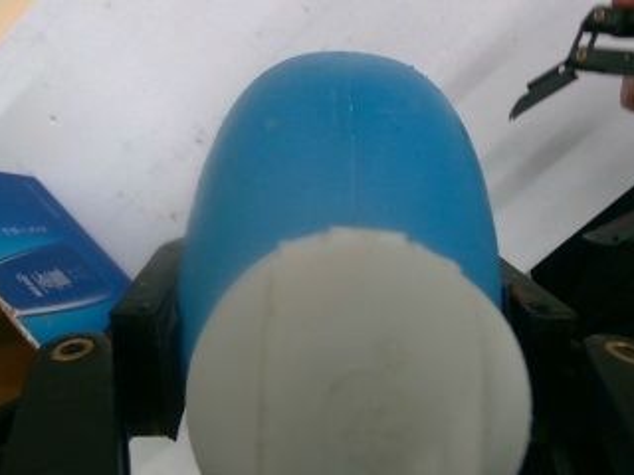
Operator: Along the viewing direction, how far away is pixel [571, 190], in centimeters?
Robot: 40.4
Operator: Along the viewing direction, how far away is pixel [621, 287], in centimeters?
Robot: 49.2
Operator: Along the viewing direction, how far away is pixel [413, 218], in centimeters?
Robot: 6.9
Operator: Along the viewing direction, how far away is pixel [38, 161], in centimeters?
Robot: 40.3
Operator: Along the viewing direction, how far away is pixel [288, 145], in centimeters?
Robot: 7.5
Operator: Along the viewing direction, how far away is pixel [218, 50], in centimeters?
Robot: 39.5
